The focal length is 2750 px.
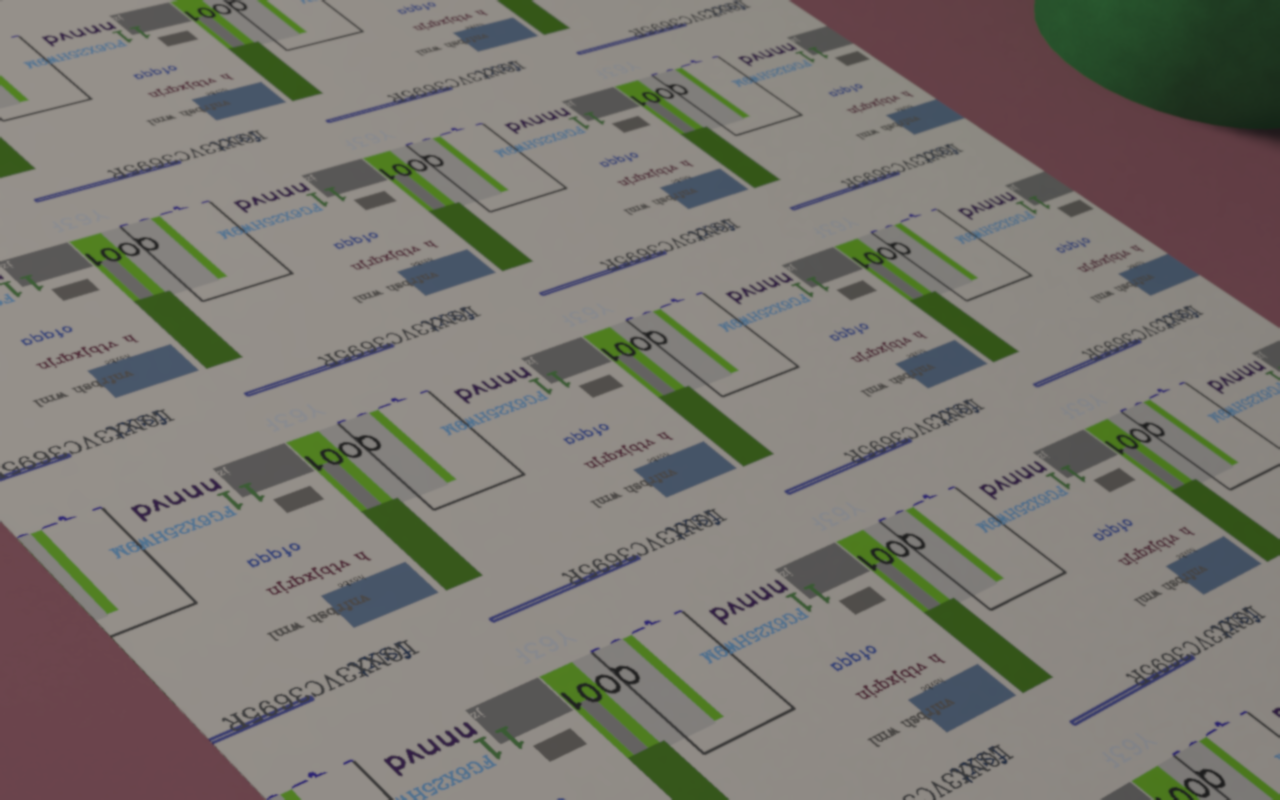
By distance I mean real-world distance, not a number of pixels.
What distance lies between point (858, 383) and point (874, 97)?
0.093m

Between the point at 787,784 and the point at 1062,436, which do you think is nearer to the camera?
the point at 787,784

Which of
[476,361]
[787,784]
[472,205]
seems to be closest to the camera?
[787,784]

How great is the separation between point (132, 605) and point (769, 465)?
0.100 m

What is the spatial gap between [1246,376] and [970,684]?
0.102m

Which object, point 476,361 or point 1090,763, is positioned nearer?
point 1090,763

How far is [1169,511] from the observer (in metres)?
0.414

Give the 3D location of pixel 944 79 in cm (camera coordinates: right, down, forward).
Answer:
(5.7, -6.0, 51.3)

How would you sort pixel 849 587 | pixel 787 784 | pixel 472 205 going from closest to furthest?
pixel 787 784 → pixel 849 587 → pixel 472 205

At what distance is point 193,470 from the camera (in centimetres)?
37.9

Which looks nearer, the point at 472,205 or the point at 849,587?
the point at 849,587

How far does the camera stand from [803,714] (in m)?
0.361

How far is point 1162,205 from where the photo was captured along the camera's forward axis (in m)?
0.489

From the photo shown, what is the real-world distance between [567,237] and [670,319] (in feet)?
0.083

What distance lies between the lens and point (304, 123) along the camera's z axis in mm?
458

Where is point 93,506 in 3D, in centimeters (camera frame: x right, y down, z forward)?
(-7.3, 1.4, 36.9)

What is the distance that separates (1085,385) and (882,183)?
60 mm

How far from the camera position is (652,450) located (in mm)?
402

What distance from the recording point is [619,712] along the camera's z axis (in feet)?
1.165

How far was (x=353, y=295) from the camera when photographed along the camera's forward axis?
420 millimetres

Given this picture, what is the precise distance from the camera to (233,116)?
1.494 feet

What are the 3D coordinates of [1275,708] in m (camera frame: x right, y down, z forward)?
(0.088, 0.043, 0.380)
